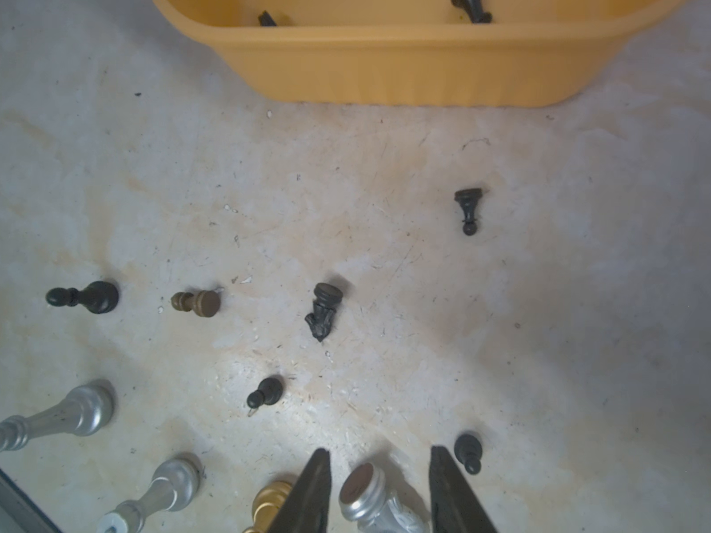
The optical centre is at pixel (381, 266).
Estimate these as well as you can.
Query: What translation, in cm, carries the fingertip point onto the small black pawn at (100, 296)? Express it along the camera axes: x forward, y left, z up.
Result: (10.2, 18.6, 3.9)
